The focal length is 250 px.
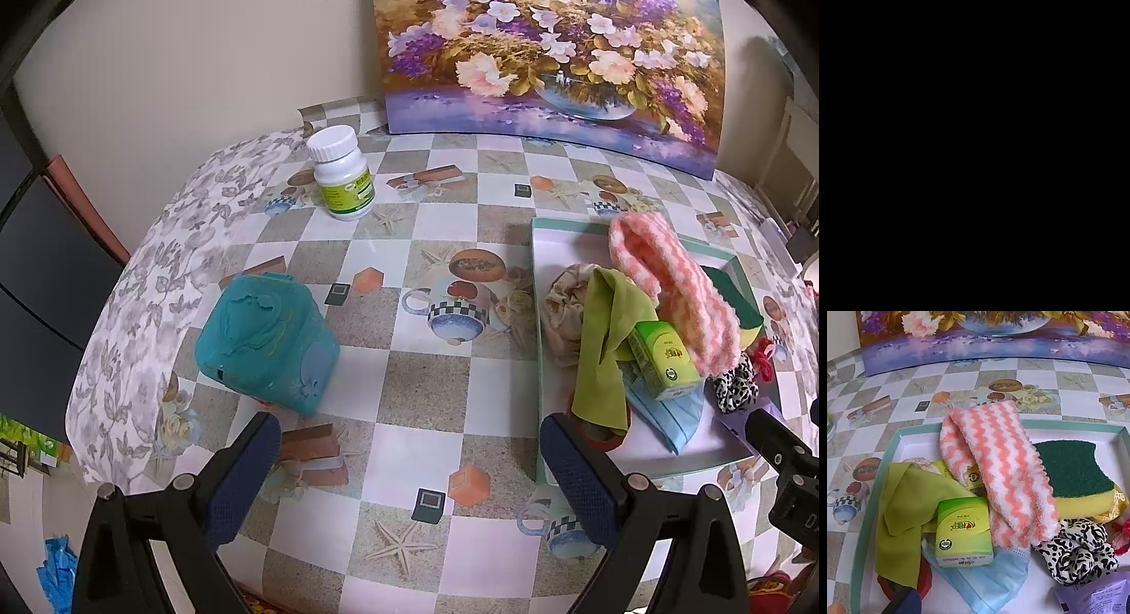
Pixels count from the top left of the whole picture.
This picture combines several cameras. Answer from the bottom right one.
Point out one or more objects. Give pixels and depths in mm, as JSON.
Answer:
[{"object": "blue face mask", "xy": [985, 583], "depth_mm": 189}]

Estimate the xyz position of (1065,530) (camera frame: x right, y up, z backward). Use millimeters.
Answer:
(72, -56, -191)

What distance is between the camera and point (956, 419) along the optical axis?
25.2 cm

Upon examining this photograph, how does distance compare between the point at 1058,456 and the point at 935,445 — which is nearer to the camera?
the point at 1058,456

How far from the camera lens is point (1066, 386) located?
376mm

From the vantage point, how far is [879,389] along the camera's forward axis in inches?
18.29

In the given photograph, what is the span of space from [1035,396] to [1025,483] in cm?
21.5

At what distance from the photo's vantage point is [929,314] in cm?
42.6

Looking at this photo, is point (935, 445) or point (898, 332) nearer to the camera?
point (935, 445)

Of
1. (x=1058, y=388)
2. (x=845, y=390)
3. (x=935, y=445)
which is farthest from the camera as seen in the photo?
(x=845, y=390)

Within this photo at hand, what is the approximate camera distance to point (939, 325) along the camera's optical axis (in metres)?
0.438

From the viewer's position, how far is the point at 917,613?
92 mm

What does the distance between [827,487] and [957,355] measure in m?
0.337

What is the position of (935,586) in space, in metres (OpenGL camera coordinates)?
(-0.045, -0.115, -0.212)

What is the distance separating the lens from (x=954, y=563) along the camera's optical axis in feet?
0.630

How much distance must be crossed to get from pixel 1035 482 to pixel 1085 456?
0.237 feet

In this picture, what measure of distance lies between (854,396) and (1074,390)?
17.05 inches

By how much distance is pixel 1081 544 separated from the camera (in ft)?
0.605
